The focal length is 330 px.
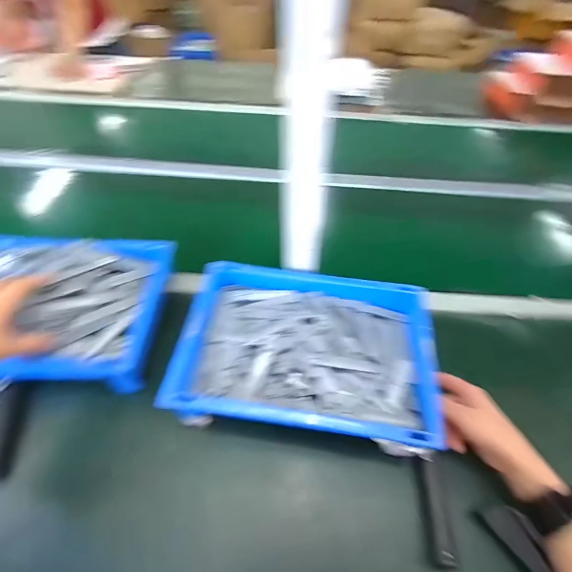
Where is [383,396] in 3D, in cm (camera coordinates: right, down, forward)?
(12.0, 13.5, 40.1)

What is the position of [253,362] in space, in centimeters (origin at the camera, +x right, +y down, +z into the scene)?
(-4.1, 9.7, 41.3)

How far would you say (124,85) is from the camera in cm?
140.1

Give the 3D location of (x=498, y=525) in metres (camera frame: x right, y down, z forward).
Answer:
(0.227, 0.256, 0.350)

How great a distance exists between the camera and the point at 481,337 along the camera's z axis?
0.498 metres

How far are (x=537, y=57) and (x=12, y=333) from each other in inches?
66.72

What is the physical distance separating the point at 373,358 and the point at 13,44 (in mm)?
1930

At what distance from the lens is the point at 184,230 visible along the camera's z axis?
76.8 cm

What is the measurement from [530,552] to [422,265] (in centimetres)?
70.1

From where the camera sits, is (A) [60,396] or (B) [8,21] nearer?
(A) [60,396]

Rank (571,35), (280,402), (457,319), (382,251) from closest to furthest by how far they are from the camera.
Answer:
(280,402)
(457,319)
(382,251)
(571,35)

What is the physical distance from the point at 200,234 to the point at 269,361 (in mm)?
451

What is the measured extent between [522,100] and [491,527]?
1249 millimetres

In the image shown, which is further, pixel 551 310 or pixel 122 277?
pixel 551 310

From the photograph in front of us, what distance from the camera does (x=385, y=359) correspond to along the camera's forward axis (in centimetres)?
42.0

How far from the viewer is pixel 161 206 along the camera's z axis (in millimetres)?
757

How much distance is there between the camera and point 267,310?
47.2 centimetres

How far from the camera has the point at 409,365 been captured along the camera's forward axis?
16.15 inches

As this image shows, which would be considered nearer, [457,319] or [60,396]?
[60,396]

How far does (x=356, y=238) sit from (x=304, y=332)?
2.073 feet

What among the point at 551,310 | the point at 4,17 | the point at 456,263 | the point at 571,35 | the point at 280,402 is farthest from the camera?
the point at 4,17

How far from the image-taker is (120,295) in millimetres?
472

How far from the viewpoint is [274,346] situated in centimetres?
42.3
